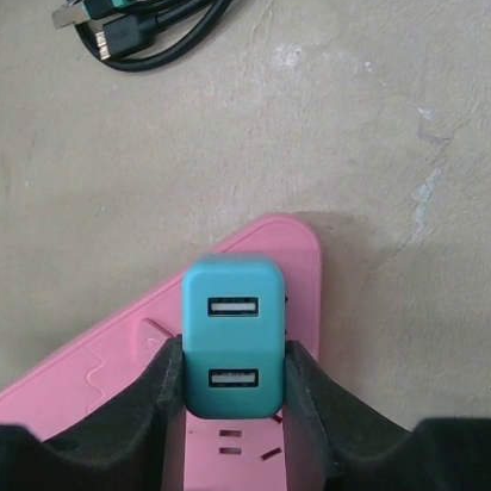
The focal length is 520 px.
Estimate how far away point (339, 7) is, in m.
0.190
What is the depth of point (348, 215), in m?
0.193
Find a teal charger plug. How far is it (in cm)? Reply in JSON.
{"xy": [232, 285], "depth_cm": 12.7}
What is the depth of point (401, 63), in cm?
18.1
